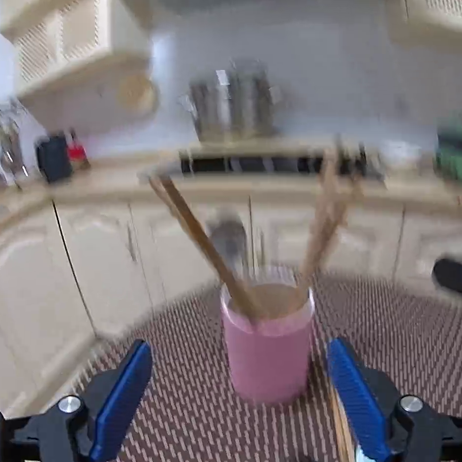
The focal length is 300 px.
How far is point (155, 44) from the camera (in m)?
1.152
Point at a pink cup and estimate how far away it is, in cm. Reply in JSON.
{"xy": [267, 354], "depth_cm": 25.0}
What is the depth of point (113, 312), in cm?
122.6
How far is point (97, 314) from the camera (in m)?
1.277
